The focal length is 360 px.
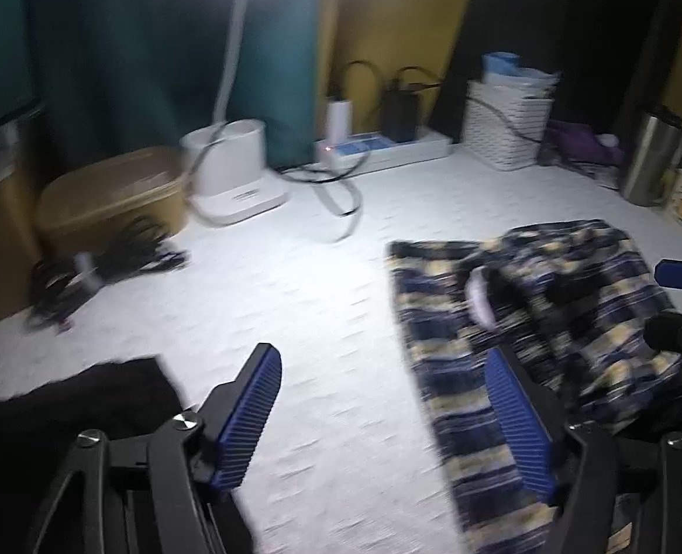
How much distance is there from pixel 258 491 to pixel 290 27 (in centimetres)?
36.2

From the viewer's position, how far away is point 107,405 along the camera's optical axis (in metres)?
0.167

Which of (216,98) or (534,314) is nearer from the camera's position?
(534,314)

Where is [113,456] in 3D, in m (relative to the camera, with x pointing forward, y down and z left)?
(0.067, 0.043, 0.056)

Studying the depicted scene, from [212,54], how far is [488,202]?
0.353 meters

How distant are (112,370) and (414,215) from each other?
31.5 centimetres

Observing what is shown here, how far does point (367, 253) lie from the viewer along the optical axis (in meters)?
0.322

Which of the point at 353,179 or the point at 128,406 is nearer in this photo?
the point at 128,406

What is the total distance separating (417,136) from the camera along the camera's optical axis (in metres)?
0.475

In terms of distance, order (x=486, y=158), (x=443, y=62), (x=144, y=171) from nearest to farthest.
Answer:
(x=144, y=171) → (x=443, y=62) → (x=486, y=158)

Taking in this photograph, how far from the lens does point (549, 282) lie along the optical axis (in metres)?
0.199

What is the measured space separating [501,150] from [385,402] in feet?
1.315

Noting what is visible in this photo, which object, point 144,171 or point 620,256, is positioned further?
point 144,171

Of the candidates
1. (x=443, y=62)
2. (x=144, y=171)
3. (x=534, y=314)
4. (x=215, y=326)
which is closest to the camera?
(x=534, y=314)

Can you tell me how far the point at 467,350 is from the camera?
0.758 feet

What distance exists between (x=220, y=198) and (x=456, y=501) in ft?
1.121

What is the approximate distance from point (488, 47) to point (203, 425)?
55.7 centimetres

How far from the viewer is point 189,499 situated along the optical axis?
5.4cm

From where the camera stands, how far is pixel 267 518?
0.513ft

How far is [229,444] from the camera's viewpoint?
75 millimetres

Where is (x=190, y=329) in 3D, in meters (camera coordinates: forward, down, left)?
(0.246, 0.039, 0.110)

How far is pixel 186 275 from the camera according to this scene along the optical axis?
11.30 inches

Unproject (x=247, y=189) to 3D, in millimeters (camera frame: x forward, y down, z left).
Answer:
(373, -92, 103)
